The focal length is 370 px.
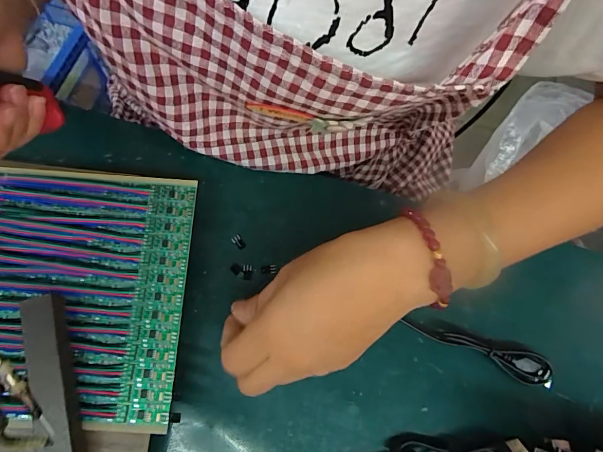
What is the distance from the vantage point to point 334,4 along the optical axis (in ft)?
0.524

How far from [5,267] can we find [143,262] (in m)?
0.085

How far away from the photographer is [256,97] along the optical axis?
216mm

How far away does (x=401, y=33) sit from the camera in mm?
172

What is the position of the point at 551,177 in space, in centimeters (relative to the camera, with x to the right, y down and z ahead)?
(15.2, -2.9, 23.4)

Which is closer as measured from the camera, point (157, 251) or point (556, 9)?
point (556, 9)

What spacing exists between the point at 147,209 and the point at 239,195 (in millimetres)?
73

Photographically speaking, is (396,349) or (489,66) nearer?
(489,66)

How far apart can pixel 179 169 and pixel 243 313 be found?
0.134 m

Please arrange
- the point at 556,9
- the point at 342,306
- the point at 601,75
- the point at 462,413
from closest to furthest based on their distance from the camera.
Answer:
the point at 556,9 < the point at 342,306 < the point at 601,75 < the point at 462,413

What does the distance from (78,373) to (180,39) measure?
207 mm

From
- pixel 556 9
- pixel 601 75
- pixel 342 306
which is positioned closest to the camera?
pixel 556 9

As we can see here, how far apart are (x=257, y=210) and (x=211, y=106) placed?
0.283ft

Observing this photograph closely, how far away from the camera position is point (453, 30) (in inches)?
7.03

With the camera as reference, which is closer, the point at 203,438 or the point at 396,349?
the point at 203,438

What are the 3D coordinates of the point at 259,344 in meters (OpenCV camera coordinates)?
(-0.024, 0.067, 0.208)

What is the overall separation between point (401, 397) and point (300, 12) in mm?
255

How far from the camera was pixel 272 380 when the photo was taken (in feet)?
0.713

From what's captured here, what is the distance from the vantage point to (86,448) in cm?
21.9

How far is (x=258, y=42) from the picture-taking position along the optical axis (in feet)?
0.580

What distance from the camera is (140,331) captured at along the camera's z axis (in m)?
0.239

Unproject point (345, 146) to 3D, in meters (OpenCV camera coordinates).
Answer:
(0.036, -0.066, 0.310)

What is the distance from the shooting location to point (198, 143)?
269mm
